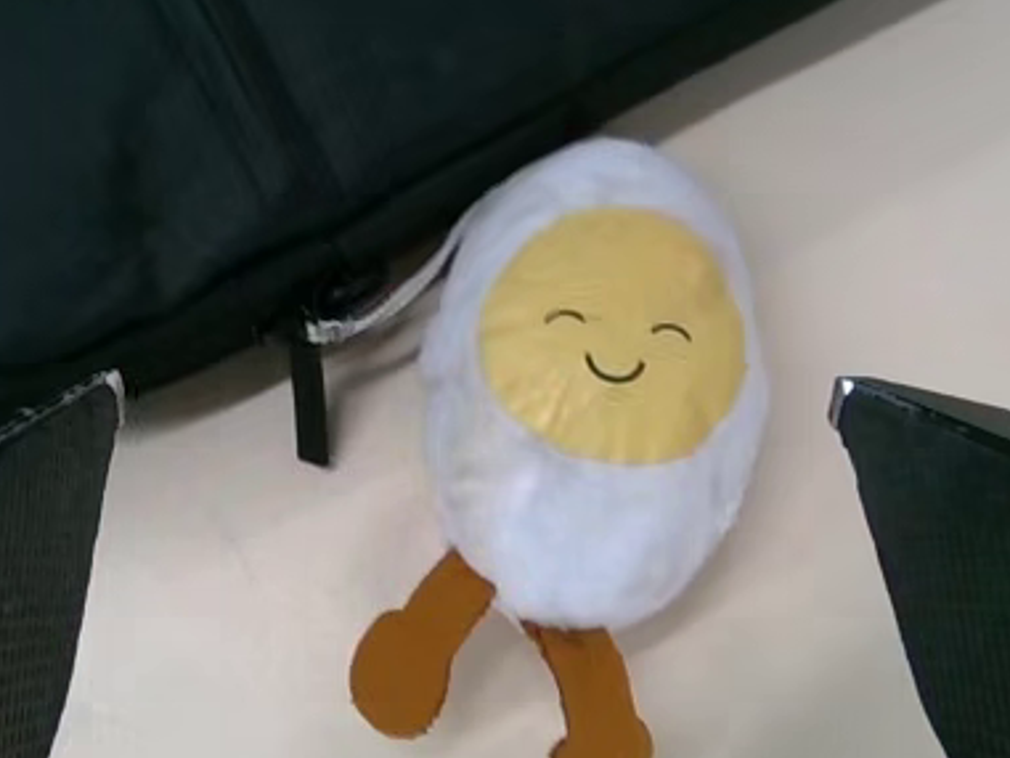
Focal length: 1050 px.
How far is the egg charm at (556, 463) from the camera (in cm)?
18.3
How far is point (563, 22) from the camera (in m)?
0.208
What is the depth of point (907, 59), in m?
0.246
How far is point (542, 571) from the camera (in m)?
0.177
